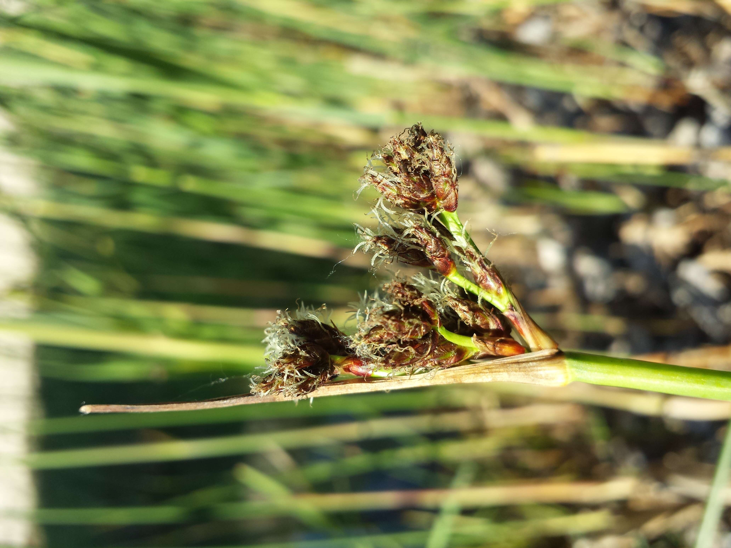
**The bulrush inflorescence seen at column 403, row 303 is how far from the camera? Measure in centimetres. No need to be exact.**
It's 6 cm away.

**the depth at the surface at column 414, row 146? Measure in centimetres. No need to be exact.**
Estimated at 6 cm.

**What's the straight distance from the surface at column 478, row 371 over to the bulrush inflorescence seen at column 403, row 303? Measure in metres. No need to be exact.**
About 0.01 m, straight-line.

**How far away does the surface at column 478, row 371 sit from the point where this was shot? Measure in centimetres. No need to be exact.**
Roughly 6 cm.

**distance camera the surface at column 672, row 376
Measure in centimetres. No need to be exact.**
Close to 5 cm.

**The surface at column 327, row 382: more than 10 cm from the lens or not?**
No.

